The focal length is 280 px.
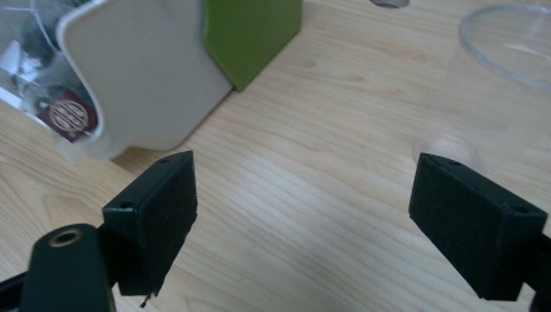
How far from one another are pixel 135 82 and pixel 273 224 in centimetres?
11.6

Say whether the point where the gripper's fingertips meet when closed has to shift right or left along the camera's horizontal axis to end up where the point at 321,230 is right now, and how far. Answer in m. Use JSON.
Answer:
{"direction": "right", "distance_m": 0.020}

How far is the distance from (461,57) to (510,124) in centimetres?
4.0

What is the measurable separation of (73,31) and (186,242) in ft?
0.404

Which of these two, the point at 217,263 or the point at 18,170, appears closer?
the point at 217,263

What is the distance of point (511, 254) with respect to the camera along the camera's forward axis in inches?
2.49

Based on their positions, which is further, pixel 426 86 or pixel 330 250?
pixel 426 86

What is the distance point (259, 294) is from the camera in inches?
6.13

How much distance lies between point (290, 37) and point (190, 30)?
0.473 feet

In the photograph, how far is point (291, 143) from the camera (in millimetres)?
218

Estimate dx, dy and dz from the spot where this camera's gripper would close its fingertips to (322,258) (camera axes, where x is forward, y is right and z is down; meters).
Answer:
(0.054, 0.019, 0.054)

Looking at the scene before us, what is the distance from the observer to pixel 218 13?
0.185m

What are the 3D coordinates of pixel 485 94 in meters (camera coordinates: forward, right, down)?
(0.132, 0.099, -0.029)

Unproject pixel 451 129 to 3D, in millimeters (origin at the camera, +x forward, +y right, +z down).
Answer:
(162, 102, -15)

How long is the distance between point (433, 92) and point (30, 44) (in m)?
0.298

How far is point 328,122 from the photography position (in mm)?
230

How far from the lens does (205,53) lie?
0.197 m

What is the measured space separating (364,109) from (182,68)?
0.147m

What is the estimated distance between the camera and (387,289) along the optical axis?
0.510 feet

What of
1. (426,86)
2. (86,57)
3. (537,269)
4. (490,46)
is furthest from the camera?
(426,86)

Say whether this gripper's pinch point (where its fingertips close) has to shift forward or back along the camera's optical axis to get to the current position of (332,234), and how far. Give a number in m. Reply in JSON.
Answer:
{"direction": "forward", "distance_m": 0.062}

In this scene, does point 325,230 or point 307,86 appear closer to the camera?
point 325,230

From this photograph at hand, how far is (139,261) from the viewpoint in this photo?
0.214 feet

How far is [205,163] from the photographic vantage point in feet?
0.683

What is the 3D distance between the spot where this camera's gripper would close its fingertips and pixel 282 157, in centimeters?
9.7

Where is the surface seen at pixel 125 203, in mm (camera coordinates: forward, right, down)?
(64, -34, 11)

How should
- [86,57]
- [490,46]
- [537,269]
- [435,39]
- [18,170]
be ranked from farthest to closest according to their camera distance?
1. [435,39]
2. [18,170]
3. [490,46]
4. [86,57]
5. [537,269]
